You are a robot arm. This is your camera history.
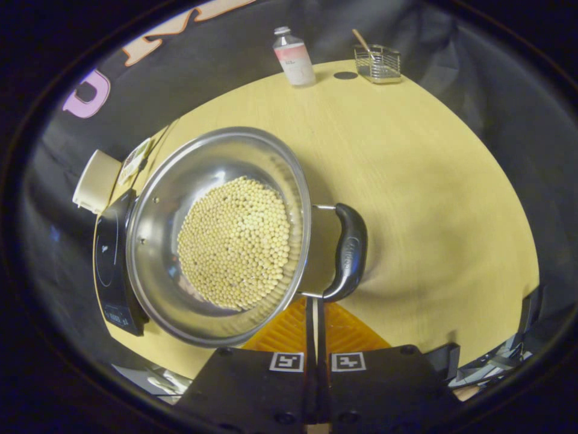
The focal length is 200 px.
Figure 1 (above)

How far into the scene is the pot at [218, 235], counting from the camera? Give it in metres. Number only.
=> 0.252
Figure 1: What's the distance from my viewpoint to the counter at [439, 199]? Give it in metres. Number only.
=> 0.181
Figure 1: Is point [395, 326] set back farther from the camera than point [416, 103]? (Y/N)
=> N
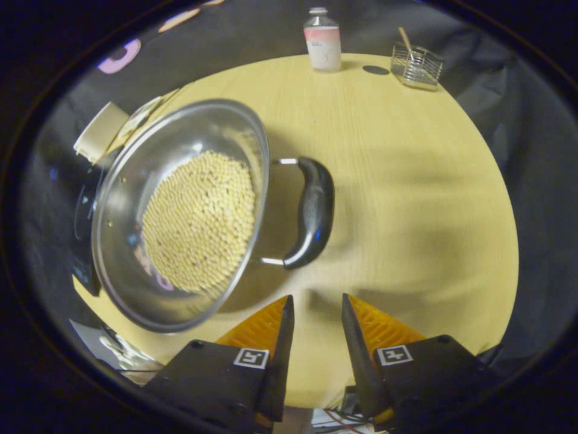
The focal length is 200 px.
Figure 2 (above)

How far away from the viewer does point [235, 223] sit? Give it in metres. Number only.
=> 0.199
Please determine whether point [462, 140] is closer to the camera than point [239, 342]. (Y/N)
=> N
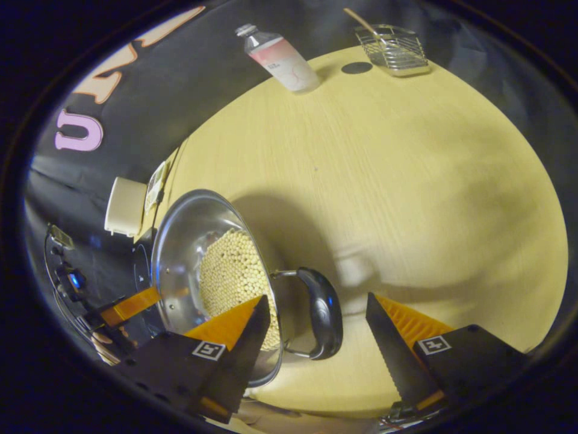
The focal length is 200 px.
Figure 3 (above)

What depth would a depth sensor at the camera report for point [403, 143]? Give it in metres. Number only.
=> 0.169
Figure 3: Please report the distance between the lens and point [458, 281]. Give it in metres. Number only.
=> 0.114
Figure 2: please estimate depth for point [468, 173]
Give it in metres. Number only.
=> 0.163
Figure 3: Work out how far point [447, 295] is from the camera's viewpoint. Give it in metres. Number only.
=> 0.116
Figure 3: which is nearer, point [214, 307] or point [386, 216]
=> point [386, 216]
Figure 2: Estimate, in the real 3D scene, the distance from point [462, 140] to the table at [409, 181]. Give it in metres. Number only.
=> 0.149
